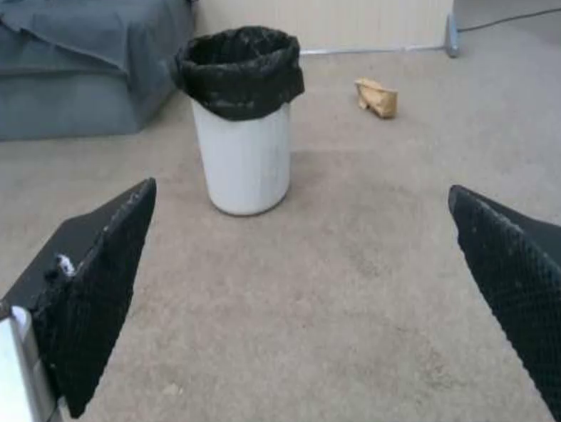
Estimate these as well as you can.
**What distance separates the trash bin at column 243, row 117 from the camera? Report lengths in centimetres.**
About 67.1 centimetres from the camera.

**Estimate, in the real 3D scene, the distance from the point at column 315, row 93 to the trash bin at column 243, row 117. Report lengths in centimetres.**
It comes to 68.6 centimetres.

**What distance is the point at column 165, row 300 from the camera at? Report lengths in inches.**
The camera is 23.9 inches from the point at column 165, row 300.

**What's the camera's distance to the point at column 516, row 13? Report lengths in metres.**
2.004 metres.

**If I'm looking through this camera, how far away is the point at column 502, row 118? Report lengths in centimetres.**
104.1 centimetres or so.

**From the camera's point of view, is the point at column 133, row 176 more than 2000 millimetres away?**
no

